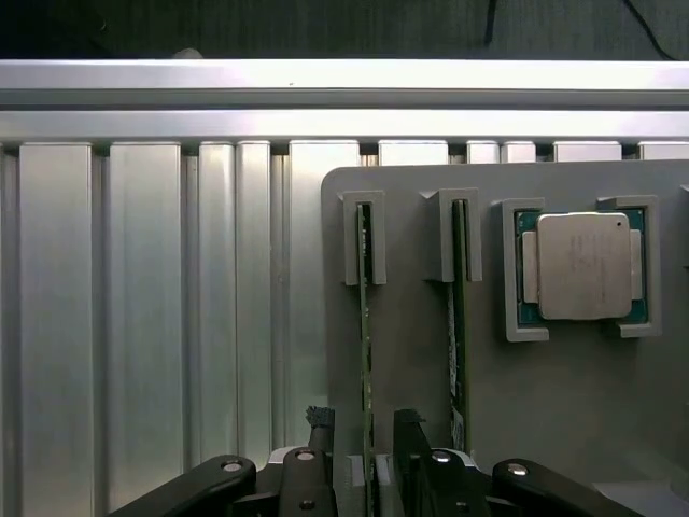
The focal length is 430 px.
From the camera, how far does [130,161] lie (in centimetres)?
18.6

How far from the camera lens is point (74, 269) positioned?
0.606ft

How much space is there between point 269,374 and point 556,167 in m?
0.155

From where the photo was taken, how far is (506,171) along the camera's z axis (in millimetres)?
184

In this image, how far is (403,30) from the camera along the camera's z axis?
104.9 centimetres

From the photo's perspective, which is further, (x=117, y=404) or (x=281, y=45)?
(x=281, y=45)

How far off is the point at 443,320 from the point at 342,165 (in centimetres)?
8.0

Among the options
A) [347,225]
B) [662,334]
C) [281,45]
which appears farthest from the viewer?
[281,45]

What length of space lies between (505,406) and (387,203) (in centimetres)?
10.1

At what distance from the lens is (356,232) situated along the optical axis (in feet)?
0.528

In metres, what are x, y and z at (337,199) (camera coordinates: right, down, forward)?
(-0.003, -0.027, 0.182)

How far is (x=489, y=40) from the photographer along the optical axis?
1.058 metres

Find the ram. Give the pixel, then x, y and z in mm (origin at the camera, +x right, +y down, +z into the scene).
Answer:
[364, 323], at (8, 23, 161)

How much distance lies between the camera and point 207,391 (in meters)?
0.186

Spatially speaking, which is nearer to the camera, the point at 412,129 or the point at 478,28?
the point at 412,129

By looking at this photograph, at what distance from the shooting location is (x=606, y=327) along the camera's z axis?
0.180m

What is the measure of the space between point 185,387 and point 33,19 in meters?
1.244

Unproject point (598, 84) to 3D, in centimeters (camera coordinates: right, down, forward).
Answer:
(11.7, -8.2, 19.2)
